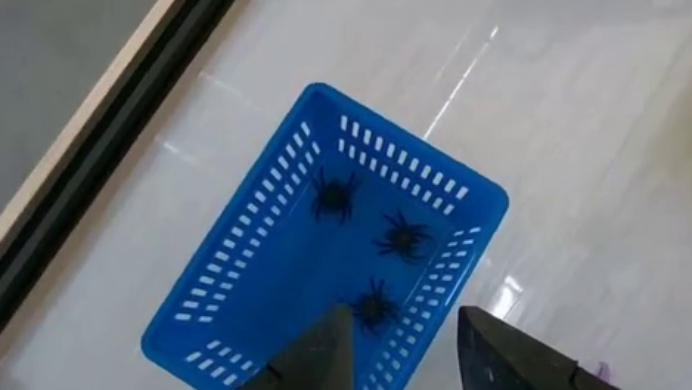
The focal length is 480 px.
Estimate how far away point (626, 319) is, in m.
0.28
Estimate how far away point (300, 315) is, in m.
0.27
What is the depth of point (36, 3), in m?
1.19
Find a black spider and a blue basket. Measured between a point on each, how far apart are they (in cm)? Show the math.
Black spider: pixel (335, 192), depth ~ 27.8 cm
Blue basket: pixel (286, 262), depth ~ 27.4 cm
Difference in the image plane ~ 4.9 cm
Depth difference = 27.8 - 27.4 = 0.4 cm
Distance = sqrt(difference in the image plane**2 + depth difference**2) = sqrt(4.9**2 + 0.4**2) = 4.9 cm
